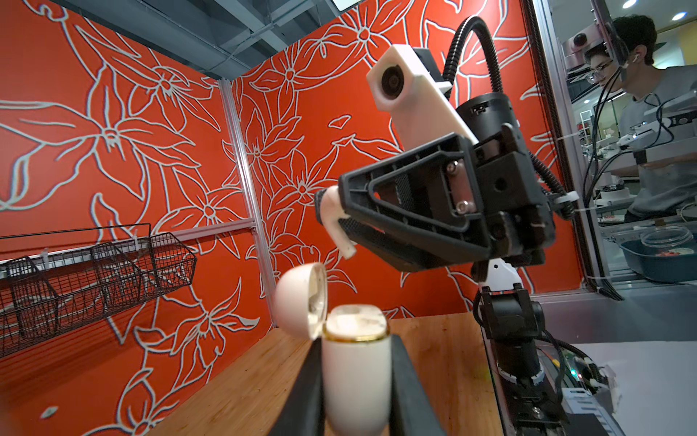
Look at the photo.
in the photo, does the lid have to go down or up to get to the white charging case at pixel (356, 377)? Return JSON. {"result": "down"}
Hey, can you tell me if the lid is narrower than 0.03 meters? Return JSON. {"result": true}
